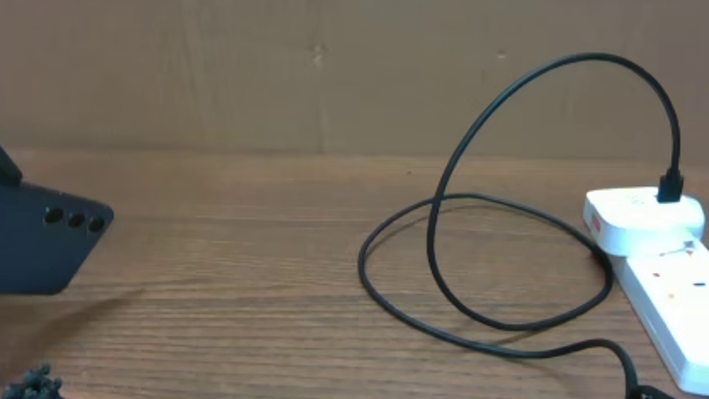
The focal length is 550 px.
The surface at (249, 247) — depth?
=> Approximately 18.5 in.
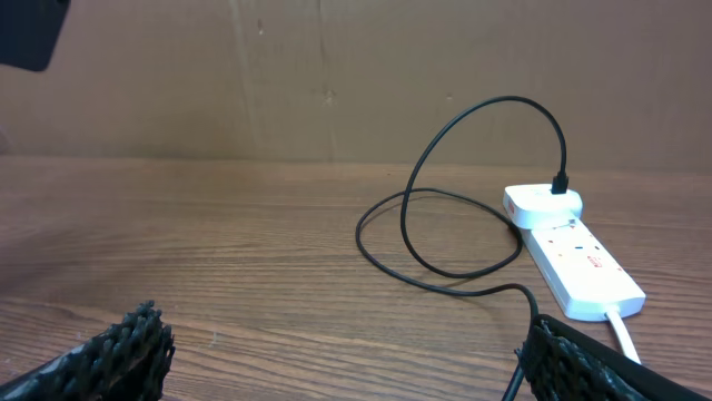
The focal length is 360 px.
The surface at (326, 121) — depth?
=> Approximately 24.1 in.
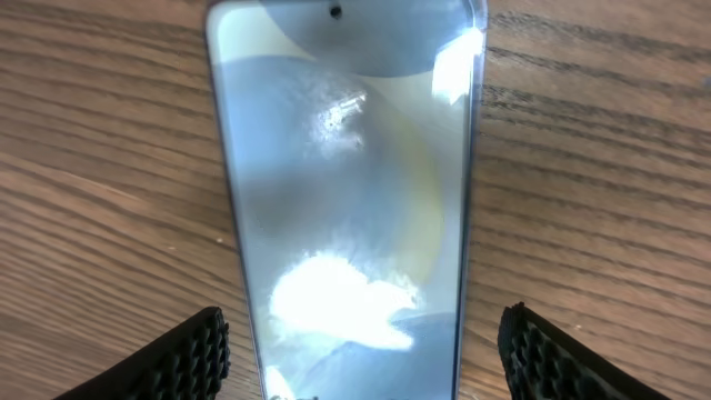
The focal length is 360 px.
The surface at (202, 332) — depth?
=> Approximately 3.4 in.
